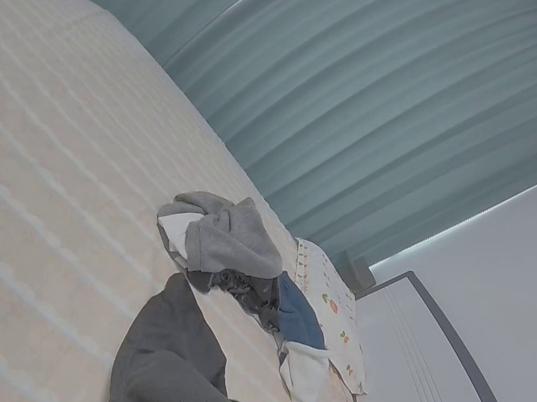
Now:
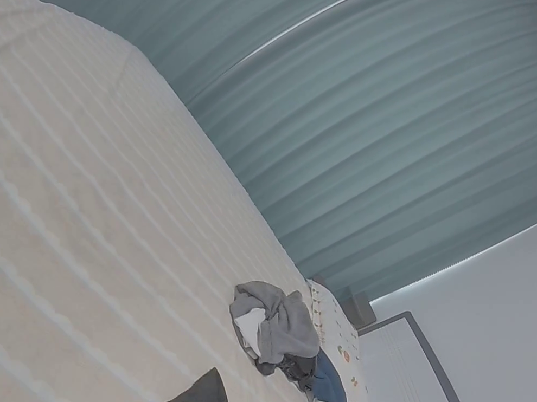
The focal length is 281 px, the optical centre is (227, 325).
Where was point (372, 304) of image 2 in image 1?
[371, 268]
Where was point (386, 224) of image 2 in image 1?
[382, 179]
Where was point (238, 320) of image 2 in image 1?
[164, 219]
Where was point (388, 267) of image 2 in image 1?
[387, 228]
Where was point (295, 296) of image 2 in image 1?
[245, 204]
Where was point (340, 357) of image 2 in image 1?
[325, 305]
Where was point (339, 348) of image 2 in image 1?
[324, 296]
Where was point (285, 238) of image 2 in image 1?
[272, 195]
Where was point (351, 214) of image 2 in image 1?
[342, 169]
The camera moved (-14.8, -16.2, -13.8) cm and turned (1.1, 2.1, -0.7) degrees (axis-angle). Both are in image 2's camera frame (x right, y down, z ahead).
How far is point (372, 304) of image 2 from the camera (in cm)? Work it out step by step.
Match in image 1: (371, 268)
Lens distortion: too large to triangulate
Depth by eye ~ 178.3 cm
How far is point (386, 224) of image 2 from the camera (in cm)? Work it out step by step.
Match in image 1: (382, 179)
Lens distortion: too large to triangulate
Depth by eye ~ 152.2 cm
